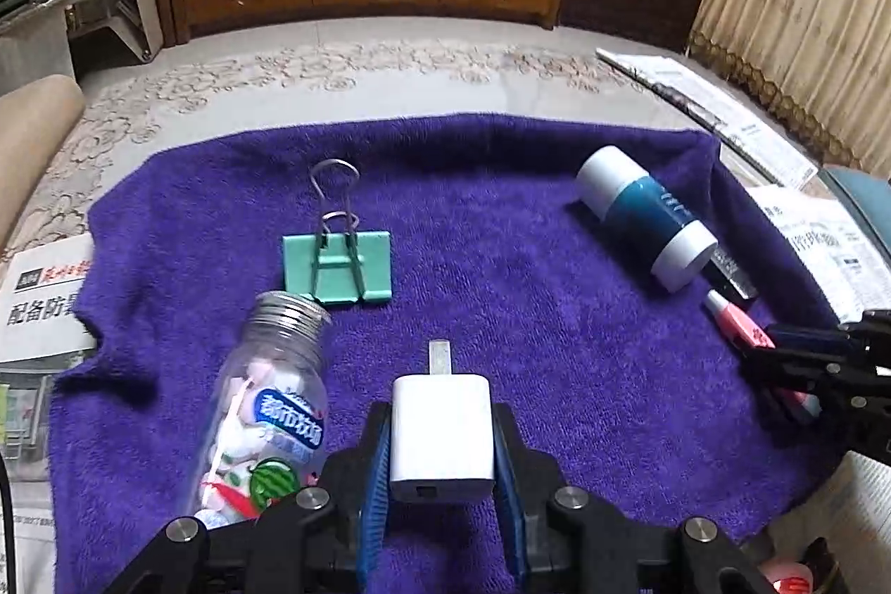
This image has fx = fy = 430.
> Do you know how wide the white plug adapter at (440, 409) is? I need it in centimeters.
2.4 cm.
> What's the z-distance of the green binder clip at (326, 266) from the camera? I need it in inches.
6.4 in.
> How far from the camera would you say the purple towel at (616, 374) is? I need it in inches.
6.4 in.
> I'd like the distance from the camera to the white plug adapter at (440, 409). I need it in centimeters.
10.5 cm.
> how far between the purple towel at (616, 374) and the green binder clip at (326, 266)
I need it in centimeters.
12.2 cm.
